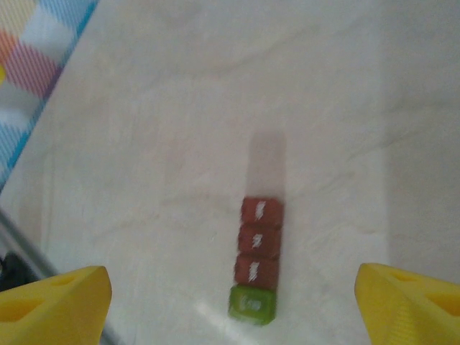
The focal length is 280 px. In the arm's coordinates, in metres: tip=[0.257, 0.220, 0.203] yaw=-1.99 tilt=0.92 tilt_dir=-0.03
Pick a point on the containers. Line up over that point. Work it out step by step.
Containers: at (257, 259)
Where the gripper would land: (325, 280)
Gap right in the picture ≈ -0.056 m
Gap up in the picture ≈ 0.020 m
Picture right, in the arm's axes = (cos(yaw), sin(yaw)) = (cos(-1.99), sin(-1.99)) = (-0.407, -0.913)
Picture up, in the arm's axes = (-sin(yaw), cos(yaw)) = (0.913, -0.407)
Move = gap right × picture right + gap up × picture up = -0.056 × (-0.407, -0.913) + 0.020 × (0.913, -0.407) = (0.041, 0.043) m
Target = tip + move = (0.257, 0.220) + (0.041, 0.043) = (0.298, 0.263) m
Distance to move = √(0.041² + 0.043²) = 0.059 m
Lined up to begin with (within 0.02 m)? 0.059 ≥ 0.02, so no
